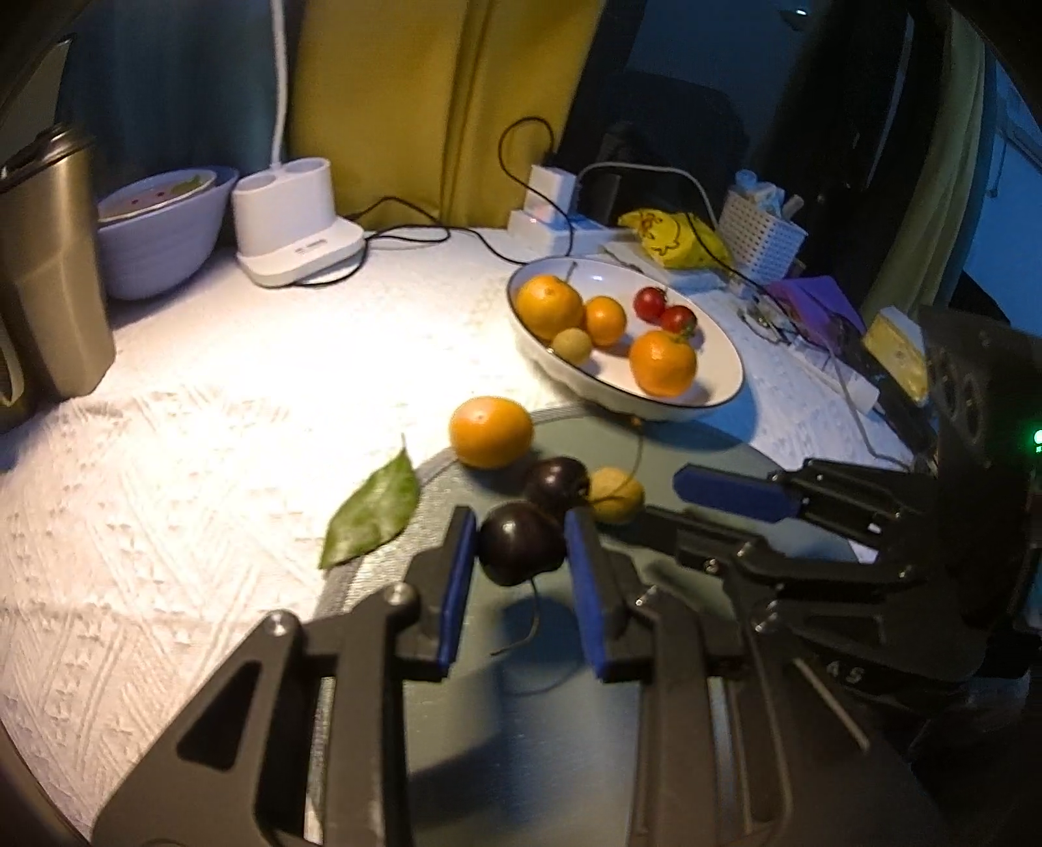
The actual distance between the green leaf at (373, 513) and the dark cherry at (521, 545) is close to 7.3 cm.
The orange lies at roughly 16.3 cm from the camera.
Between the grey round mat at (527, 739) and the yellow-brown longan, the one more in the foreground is the grey round mat.
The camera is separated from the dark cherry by 11.2 cm.
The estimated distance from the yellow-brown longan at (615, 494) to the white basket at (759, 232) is 45.6 cm.
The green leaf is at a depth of 15.3 cm.
